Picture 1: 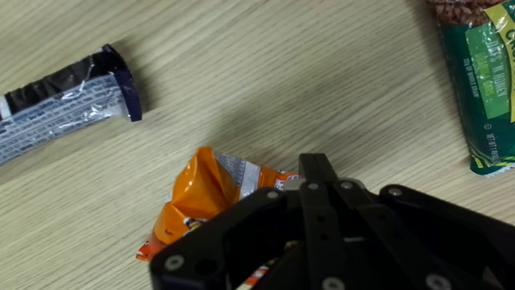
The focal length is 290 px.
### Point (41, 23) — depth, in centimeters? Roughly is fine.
The camera sees point (41, 23) at a depth of 18 cm.

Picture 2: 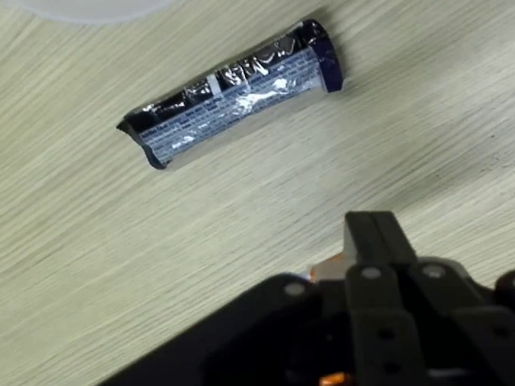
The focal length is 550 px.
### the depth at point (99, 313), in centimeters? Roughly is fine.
By my estimate, point (99, 313) is 48 cm from the camera.

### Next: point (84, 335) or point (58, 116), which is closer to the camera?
From the camera's viewpoint, the closer of point (84, 335) and point (58, 116) is point (58, 116).

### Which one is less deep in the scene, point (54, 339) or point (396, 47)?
Out of point (54, 339) and point (396, 47), closest to the camera is point (396, 47).

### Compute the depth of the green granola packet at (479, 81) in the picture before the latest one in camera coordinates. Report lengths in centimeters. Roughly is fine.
The picture puts the green granola packet at (479, 81) in the picture before the latest one at a depth of 16 cm.

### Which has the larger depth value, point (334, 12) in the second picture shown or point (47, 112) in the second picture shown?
Comparing how far point (334, 12) in the second picture shown and point (47, 112) in the second picture shown are from the camera, the farther is point (47, 112) in the second picture shown.

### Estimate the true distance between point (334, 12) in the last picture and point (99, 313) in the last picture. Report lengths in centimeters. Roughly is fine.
The distance from point (334, 12) in the last picture to point (99, 313) in the last picture is 31 cm.

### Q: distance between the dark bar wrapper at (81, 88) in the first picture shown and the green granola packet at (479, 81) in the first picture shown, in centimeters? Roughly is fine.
In the real scene, the dark bar wrapper at (81, 88) in the first picture shown and the green granola packet at (479, 81) in the first picture shown are separated by 23 cm, point to point.

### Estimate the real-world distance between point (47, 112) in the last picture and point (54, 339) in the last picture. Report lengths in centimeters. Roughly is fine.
As the crow flies, point (47, 112) in the last picture to point (54, 339) in the last picture is 21 cm.

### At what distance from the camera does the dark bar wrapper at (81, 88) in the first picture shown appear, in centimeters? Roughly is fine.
The dark bar wrapper at (81, 88) in the first picture shown is at a depth of 17 cm.

